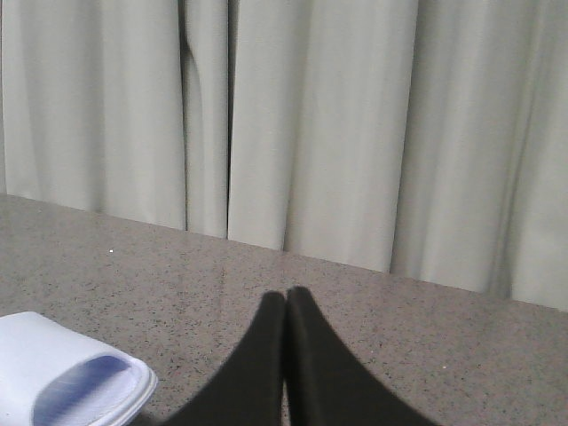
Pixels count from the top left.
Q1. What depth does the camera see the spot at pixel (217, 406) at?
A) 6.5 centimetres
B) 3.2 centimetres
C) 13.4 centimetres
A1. A) 6.5 centimetres

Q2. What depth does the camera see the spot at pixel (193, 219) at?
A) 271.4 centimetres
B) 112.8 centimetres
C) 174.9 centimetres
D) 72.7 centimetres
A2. D) 72.7 centimetres

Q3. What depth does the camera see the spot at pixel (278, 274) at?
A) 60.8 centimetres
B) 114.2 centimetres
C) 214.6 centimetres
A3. A) 60.8 centimetres

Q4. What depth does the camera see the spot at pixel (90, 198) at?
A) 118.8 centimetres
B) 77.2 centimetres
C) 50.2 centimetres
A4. B) 77.2 centimetres

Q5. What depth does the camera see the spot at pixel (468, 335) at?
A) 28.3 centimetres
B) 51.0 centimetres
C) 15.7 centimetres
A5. B) 51.0 centimetres

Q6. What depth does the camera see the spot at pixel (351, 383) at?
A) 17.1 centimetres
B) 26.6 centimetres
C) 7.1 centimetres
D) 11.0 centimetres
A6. C) 7.1 centimetres

